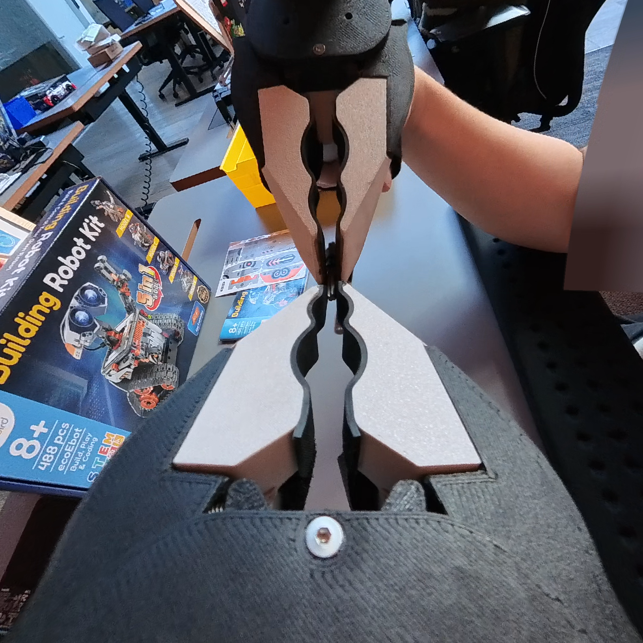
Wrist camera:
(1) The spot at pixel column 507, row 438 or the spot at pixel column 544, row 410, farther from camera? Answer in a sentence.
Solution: Between the spot at pixel column 507, row 438 and the spot at pixel column 544, row 410, the greater distance from the camera belongs to the spot at pixel column 544, row 410.
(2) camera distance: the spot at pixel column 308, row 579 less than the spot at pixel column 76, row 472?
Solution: yes
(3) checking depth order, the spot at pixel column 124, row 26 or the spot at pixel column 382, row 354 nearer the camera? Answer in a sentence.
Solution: Of the spot at pixel column 124, row 26 and the spot at pixel column 382, row 354, the camera is closer to the spot at pixel column 382, row 354.
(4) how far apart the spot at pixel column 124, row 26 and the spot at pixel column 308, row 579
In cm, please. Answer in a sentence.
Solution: distance from the spot at pixel column 124, row 26 to the spot at pixel column 308, row 579 is roughly 541.2 centimetres
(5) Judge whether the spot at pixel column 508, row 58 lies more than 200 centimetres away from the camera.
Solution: no
